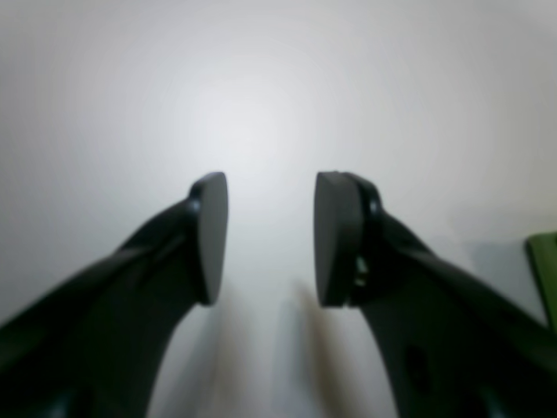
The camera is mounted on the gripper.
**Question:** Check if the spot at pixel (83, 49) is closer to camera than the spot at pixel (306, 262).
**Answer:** nope

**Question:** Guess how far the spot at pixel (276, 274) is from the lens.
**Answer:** approximately 17.5 cm

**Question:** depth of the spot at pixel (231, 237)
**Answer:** approximately 17.9 cm

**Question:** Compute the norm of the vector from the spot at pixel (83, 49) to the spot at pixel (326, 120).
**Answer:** approximately 17.3 cm

